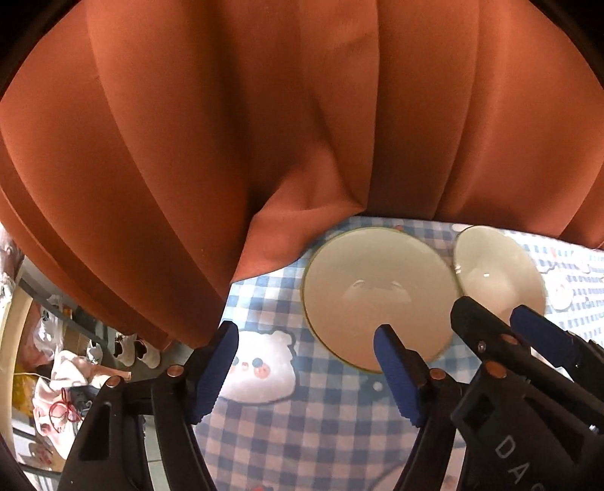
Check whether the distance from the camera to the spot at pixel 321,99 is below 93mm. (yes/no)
No
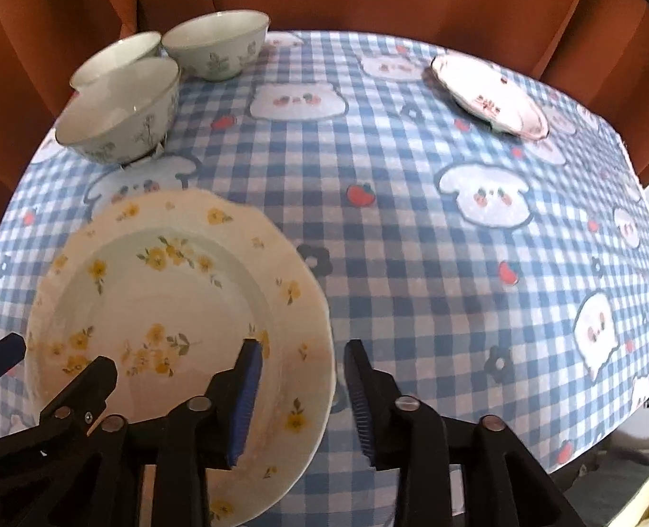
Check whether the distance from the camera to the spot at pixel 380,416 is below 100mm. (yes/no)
Yes
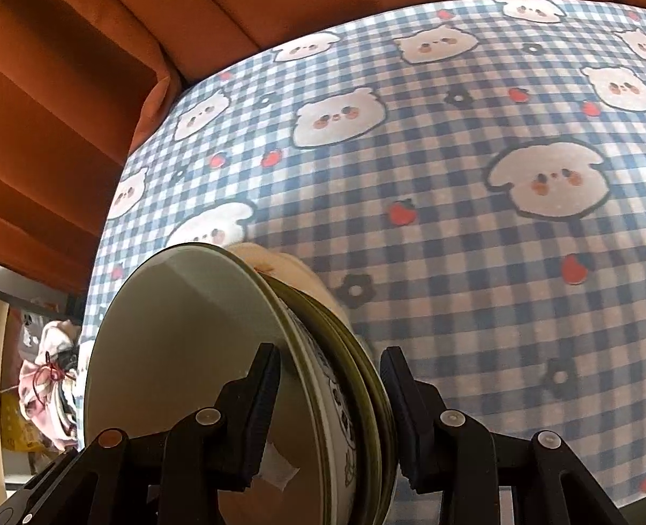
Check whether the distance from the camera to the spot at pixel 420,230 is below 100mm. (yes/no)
No
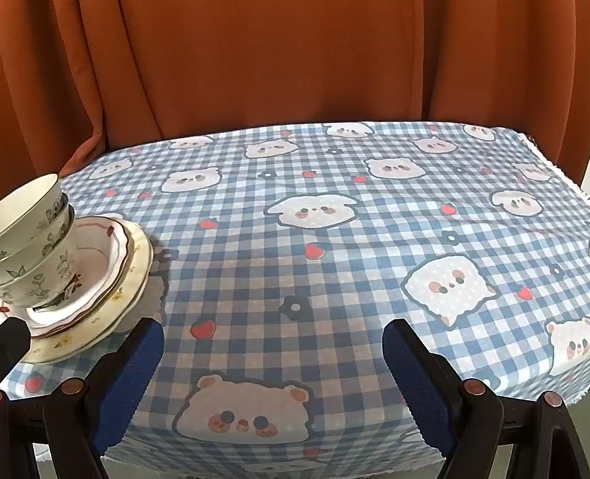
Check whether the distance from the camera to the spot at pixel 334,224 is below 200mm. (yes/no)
No
